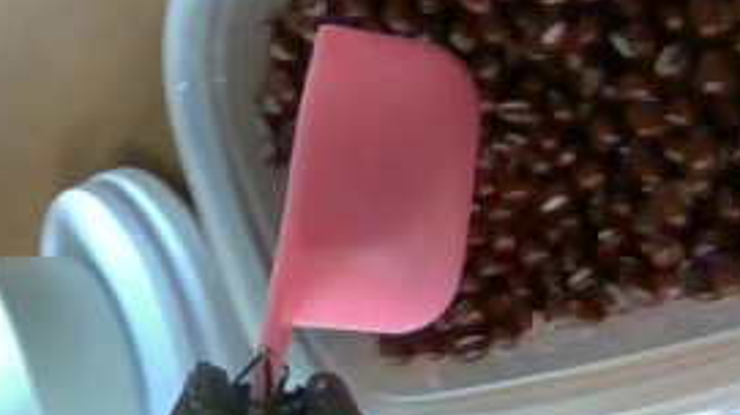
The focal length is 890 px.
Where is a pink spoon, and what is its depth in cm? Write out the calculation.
Position in the image: (386, 146)
Endpoints: (288, 192), (468, 223)
Size in the image = √((468 - 288)² + (223 - 192)²) = 183 px
Physical size ≈ 2.4 cm
Distance = focal length · physical size / size in the image = 890 · 2.4 / 183 = 11.7 cm
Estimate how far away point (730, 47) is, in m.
0.14
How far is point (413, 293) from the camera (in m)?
0.11
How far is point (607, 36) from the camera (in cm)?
15.2
